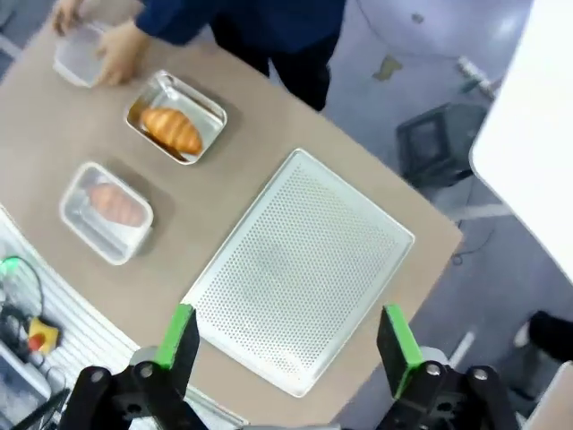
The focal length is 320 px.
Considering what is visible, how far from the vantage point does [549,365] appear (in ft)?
5.184

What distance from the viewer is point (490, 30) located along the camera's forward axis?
66.13 inches

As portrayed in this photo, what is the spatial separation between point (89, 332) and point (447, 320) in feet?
5.312

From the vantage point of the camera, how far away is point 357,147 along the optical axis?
2.079 feet

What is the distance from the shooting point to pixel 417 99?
161.5 cm

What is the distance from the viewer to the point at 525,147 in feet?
2.177

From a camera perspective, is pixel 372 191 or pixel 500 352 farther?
pixel 500 352

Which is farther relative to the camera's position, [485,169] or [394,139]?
[394,139]

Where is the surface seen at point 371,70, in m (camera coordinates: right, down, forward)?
(0.459, -0.825, 1.602)

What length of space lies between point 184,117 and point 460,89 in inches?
67.76

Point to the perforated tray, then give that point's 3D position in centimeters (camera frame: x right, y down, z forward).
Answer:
[300, 270], at (2.5, 9.3, 61.6)

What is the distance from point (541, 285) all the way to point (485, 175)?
5.198ft

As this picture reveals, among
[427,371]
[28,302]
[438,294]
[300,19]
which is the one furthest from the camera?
[438,294]

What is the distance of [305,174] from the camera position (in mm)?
623

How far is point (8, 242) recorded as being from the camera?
69.2cm

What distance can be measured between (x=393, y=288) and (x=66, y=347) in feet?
2.804

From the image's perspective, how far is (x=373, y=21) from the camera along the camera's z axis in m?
1.609

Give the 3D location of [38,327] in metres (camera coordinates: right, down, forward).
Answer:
(-0.659, 0.282, 0.646)
